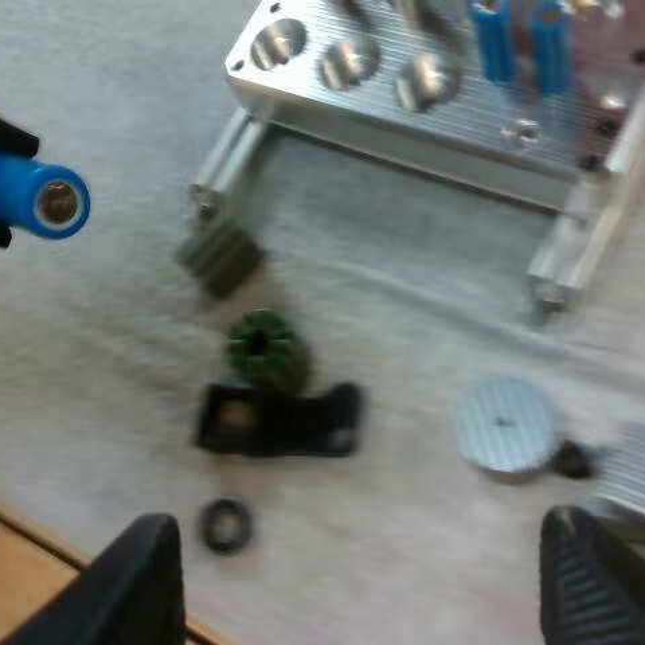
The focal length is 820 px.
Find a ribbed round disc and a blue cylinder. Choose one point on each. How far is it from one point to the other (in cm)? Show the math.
Ribbed round disc: at (508, 430), depth ≈ 39.7 cm
Blue cylinder: at (18, 191), depth ≈ 19.4 cm
Difference across the image ≈ 18.2 cm
Depth difference = 39.7 − 19.4 = 20.3 cm
Distance = √(difference across the image² + depth difference²) = √(18.2² + 20.3²) = 27.3 cm
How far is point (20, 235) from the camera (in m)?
0.58
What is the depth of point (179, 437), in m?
0.48
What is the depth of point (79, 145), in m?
0.60
